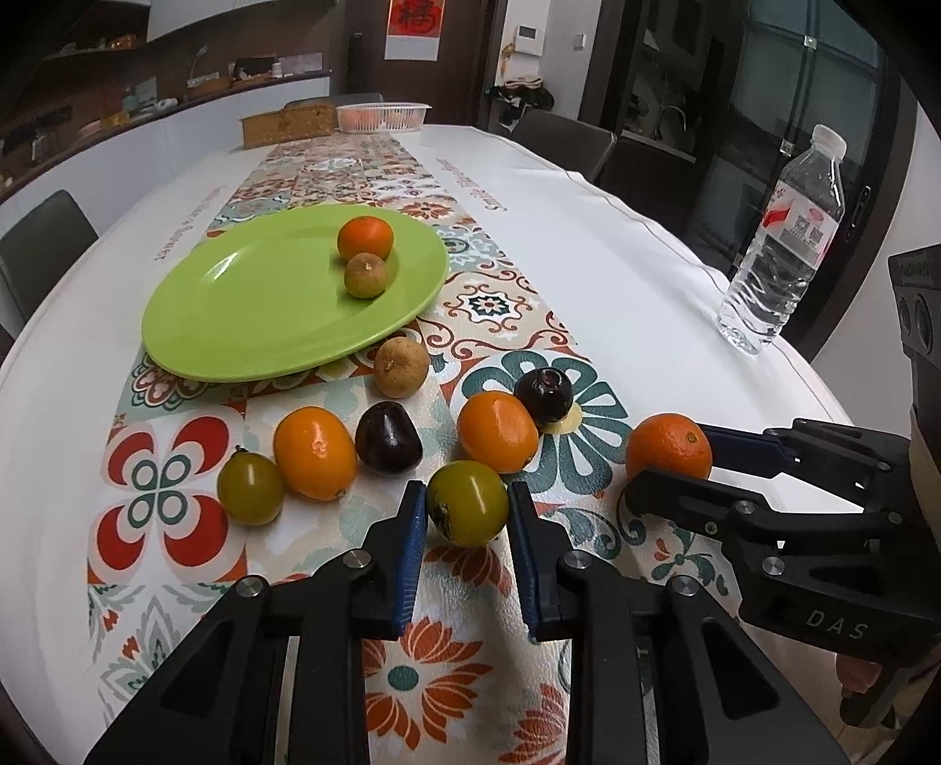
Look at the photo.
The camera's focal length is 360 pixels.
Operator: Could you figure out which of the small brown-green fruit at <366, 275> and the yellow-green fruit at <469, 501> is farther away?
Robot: small brown-green fruit
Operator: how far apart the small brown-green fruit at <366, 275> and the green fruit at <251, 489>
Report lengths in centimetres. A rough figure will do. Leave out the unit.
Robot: 14
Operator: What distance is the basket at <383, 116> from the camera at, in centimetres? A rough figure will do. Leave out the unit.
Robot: 70
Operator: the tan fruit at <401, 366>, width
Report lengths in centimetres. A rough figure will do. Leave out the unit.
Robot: 3
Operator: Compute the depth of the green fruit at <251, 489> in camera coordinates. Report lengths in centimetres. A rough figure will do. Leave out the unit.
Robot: 11
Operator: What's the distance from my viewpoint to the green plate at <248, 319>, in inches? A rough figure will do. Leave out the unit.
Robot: 8
